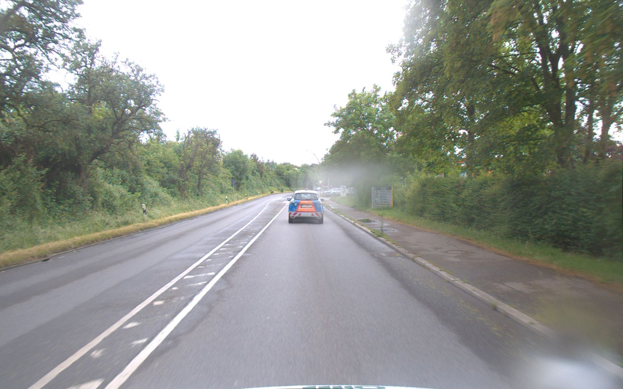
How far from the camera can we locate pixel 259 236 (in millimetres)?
17193

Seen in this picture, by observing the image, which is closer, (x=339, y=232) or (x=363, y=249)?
(x=363, y=249)

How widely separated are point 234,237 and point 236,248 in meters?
3.38

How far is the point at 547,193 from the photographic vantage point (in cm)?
1321

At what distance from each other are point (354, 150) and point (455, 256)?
35.5 meters

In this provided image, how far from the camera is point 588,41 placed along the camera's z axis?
6.68m

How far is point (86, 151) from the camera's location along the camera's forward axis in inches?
939

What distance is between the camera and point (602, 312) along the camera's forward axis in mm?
6574

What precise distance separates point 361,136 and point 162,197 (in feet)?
53.1

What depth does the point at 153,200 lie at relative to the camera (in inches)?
1498

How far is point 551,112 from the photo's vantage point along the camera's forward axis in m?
14.6

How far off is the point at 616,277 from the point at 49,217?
20.2 meters

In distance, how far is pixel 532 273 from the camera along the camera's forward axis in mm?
9181

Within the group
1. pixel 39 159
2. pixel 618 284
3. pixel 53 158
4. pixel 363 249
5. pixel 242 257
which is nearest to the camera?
pixel 618 284

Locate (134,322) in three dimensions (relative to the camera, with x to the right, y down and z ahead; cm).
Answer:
(-212, 146, 609)

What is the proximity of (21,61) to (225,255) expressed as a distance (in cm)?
982

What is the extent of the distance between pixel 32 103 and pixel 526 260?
15.9m

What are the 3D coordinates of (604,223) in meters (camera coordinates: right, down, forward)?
(6.05, 0.64, 10.99)

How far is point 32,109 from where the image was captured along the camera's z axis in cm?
1983

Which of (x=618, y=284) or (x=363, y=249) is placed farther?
(x=363, y=249)

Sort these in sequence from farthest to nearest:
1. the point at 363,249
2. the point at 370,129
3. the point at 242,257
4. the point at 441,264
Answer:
the point at 370,129, the point at 363,249, the point at 242,257, the point at 441,264

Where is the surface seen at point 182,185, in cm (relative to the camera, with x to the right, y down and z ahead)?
(-1215, -49, 4742)
